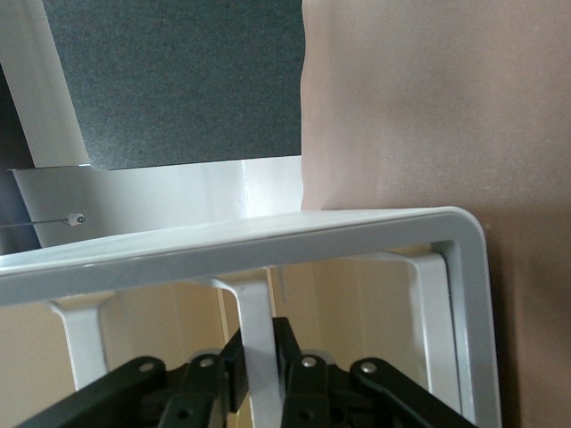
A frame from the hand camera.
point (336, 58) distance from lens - 33.3 cm
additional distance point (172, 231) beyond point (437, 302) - 12.0 cm
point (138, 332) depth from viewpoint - 14.5 cm
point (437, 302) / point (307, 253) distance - 6.1 cm
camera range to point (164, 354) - 16.3 cm
